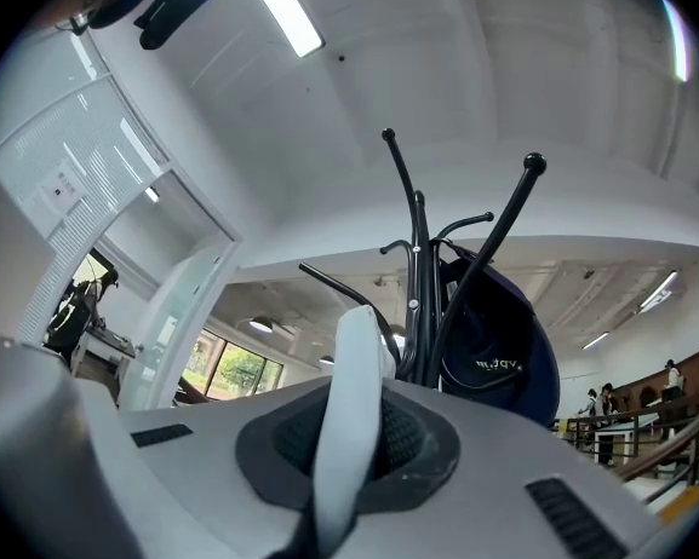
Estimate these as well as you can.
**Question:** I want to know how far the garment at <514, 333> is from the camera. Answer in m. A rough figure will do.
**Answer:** 0.2

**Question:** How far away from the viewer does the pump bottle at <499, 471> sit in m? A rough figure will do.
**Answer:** Not visible

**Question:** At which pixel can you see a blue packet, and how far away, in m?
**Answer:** No blue packet visible

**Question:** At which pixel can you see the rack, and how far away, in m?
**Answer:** <419, 289>, 0.2 meters

